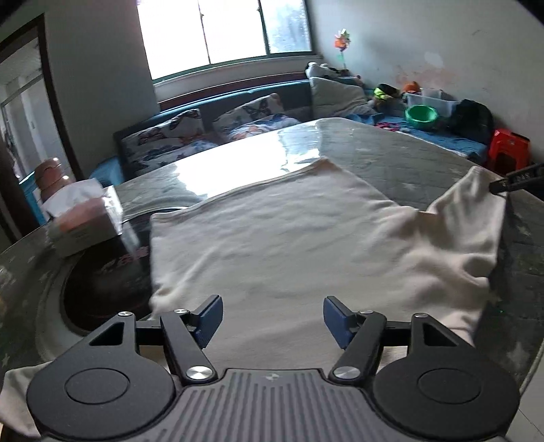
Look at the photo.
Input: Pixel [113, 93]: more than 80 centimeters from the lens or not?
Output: Yes.
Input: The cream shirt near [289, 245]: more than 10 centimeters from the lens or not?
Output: Yes.
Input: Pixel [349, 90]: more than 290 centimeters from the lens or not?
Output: No.
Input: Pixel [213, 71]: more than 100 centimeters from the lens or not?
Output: Yes.
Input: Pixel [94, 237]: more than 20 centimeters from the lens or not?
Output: Yes.
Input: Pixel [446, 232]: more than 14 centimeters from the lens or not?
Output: Yes.
